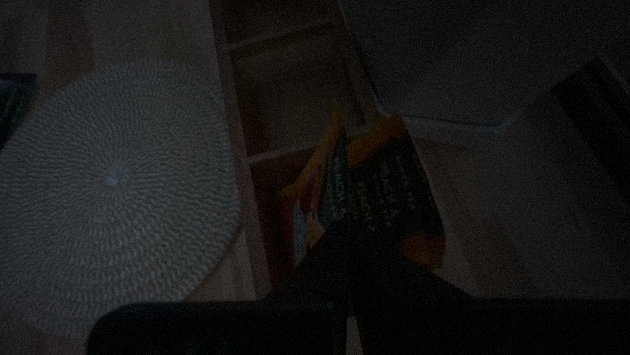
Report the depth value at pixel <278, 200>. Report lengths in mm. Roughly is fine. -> 174
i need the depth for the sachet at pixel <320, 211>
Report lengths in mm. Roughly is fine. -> 129
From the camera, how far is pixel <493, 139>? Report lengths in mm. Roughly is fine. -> 197
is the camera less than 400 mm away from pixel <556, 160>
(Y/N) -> Y
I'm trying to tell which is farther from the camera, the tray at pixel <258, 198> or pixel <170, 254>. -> pixel <170, 254>
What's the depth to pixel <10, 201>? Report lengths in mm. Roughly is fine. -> 224
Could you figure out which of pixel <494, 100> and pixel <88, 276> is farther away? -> pixel <88, 276>
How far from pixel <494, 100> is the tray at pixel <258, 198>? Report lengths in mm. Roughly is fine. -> 126
